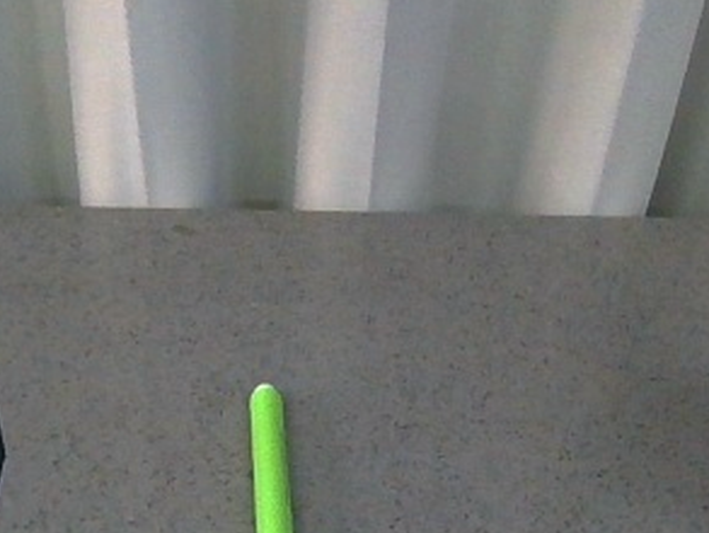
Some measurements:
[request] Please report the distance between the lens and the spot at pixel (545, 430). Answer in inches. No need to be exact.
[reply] It's roughly 20 in from the lens.
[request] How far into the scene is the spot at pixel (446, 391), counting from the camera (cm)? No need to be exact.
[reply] Maybe 52 cm.
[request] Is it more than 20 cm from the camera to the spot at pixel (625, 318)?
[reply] yes
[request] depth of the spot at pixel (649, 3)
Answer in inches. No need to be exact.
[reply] 23 in or so.
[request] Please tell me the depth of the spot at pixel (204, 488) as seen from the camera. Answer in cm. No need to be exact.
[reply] It's about 45 cm away.
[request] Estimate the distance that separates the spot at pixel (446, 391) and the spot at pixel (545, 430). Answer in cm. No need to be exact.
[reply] They're about 5 cm apart.
